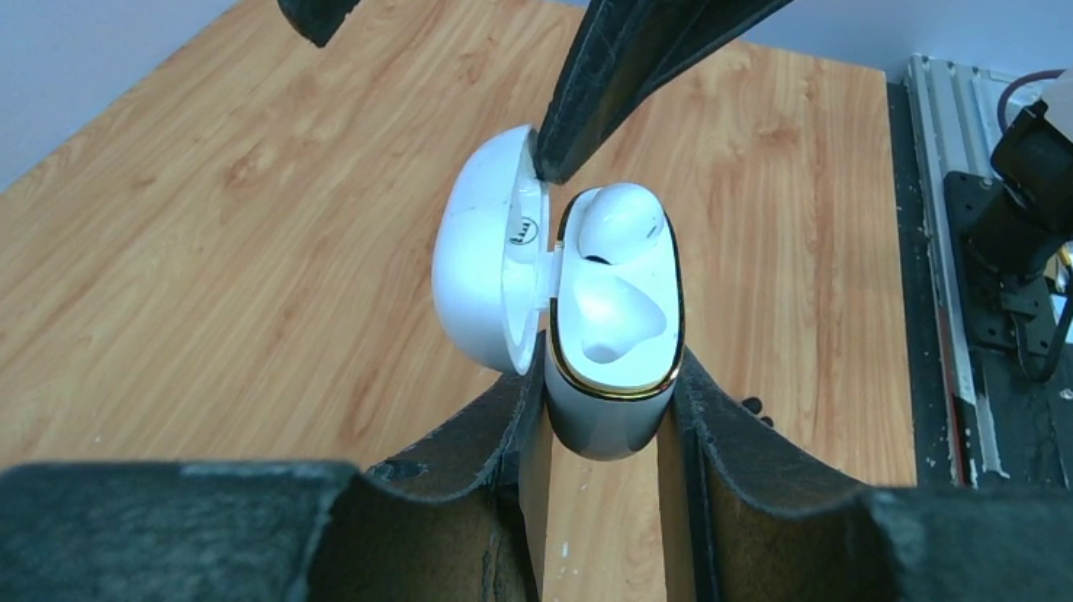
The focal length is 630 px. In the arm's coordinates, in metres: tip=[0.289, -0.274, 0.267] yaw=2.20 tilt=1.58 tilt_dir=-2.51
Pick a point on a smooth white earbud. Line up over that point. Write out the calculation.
Smooth white earbud: at (623, 216)
Spot straight below the gripper: (609, 347)
Gap right in the image: about 0.000 m
Gap up in the image: about -0.001 m
Image right, in the arm's axes = (cos(yaw), sin(yaw)) = (cos(2.20), sin(2.20)) = (-0.589, 0.808)
Image up, in the arm's axes = (-sin(yaw), cos(yaw)) = (-0.808, -0.589)
Move = gap right * image right + gap up * image up = 0.000 * (-0.589, 0.808) + (-0.001) * (-0.808, -0.589) = (0.001, 0.001) m
Goal = tip + move = (0.289, -0.274) + (0.001, 0.001) = (0.290, -0.273) m
Length of the move = sqrt(0.001^2 + 0.001^2) = 0.001 m
Already lined up (within 0.02 m)? 0.001 < 0.02, so yes
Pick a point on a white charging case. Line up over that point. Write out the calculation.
White charging case: at (503, 279)
Spot straight below the gripper: (609, 347)
Gap right in the image: about -0.018 m
Gap up in the image: about -0.023 m, after correcting for the viewing angle (in raw pixels, the point is above the landing spot)
Image right, in the arm's axes = (cos(yaw), sin(yaw)) = (cos(2.20), sin(2.20)) = (-0.589, 0.808)
Image up, in the arm's axes = (-sin(yaw), cos(yaw)) = (-0.808, -0.589)
Move = gap right * image right + gap up * image up = -0.018 * (-0.589, 0.808) + (-0.023) * (-0.808, -0.589) = (0.029, -0.001) m
Goal = tip + move = (0.289, -0.274) + (0.029, -0.001) = (0.318, -0.275) m
Length of the move = sqrt(0.029^2 + (-0.001)^2) = 0.029 m
Already lined up (within 0.02 m)? 0.029 >= 0.02, so no
